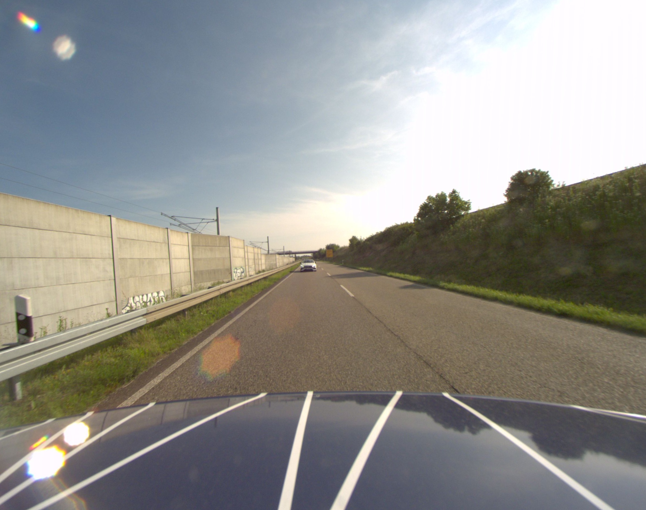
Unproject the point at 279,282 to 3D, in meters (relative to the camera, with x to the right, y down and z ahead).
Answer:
(-3.18, 1.96, 18.64)

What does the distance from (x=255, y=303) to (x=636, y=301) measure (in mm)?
11229

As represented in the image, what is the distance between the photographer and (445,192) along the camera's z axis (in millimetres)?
28241

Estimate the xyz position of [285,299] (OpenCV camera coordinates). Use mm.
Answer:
(-1630, 1850, 10883)

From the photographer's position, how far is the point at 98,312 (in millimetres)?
10882

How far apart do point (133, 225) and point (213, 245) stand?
29.6 ft

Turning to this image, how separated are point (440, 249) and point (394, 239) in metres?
14.6

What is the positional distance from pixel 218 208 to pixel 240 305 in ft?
70.4

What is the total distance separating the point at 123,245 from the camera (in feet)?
41.8

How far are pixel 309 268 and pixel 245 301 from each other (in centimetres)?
1929

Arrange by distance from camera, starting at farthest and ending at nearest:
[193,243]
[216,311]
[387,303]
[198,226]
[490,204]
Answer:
1. [198,226]
2. [490,204]
3. [193,243]
4. [387,303]
5. [216,311]

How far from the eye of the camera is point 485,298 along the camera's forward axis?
29.0 feet

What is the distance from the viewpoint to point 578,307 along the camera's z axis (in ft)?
27.3

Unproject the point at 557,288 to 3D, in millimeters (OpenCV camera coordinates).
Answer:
(8247, 1188, 9741)

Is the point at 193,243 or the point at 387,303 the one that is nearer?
the point at 387,303

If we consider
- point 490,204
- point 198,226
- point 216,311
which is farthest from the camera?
point 198,226

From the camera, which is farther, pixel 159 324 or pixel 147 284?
pixel 147 284

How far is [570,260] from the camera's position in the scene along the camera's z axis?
35.2 feet

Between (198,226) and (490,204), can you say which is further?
(198,226)

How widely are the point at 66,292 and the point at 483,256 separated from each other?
66.9 feet

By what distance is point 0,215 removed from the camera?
24.8ft

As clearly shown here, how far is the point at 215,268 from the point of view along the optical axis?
22660 mm

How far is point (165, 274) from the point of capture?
16.4 m
